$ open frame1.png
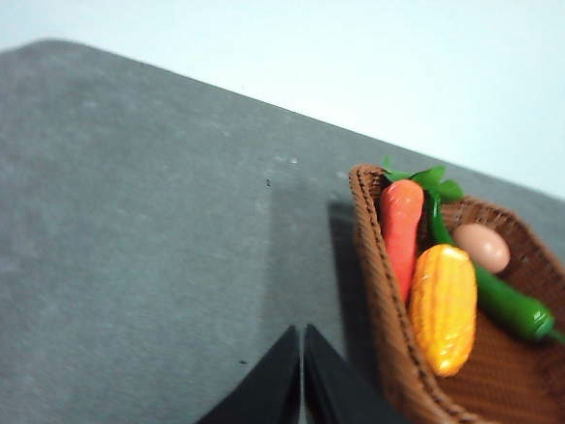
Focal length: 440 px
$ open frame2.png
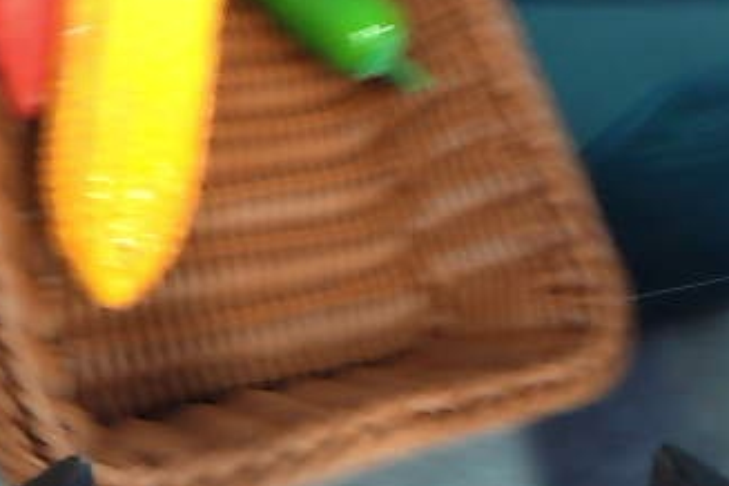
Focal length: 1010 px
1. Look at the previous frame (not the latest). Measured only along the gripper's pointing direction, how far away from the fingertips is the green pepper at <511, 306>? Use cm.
Approximately 21.3 centimeters
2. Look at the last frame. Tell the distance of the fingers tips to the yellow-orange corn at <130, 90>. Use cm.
Approximately 19.7 centimeters
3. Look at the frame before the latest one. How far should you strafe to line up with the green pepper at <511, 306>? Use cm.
Right: 17.1 centimeters
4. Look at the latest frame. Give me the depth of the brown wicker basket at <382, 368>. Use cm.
Approximately 33.3 centimeters
